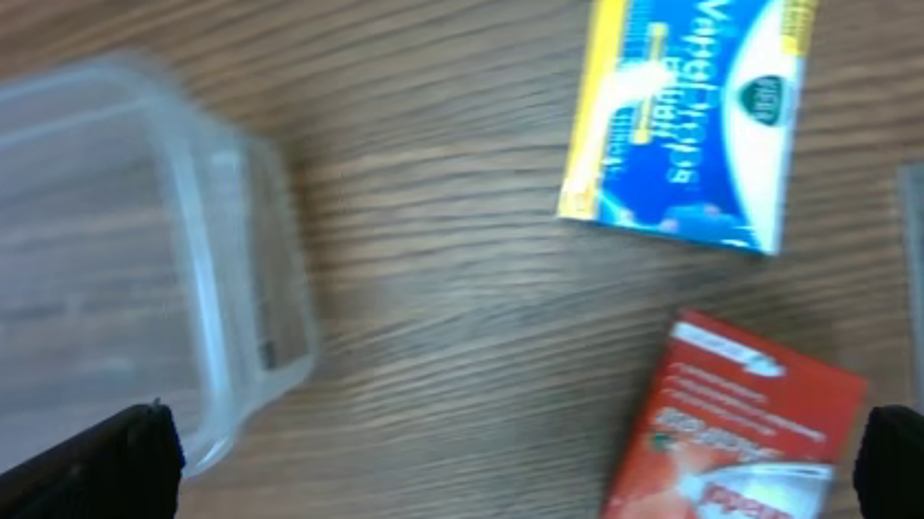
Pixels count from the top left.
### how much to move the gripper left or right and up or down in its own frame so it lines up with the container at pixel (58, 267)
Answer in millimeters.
left 207 and down 98

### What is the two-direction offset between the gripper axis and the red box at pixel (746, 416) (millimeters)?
right 85 and down 110

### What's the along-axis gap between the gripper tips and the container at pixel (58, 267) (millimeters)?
205

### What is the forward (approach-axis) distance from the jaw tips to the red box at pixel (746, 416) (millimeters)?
126

